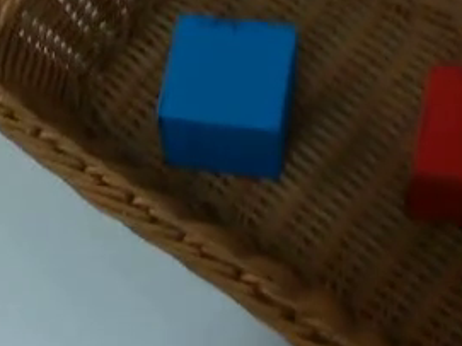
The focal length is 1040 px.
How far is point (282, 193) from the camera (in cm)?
44.7
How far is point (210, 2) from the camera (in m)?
0.486
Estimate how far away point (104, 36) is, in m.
0.482
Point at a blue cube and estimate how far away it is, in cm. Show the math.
Position in the image: (229, 80)
Edge pixels: (215, 172), (234, 21)
Size in the image = √((234 − 215)² + (172 − 21)²) = 152 px
Real size ≈ 6.6 cm
Distance from the camera = focal length × real size ÷ size in the image = 1040 × 6.6 ÷ 152 = 45.2 cm
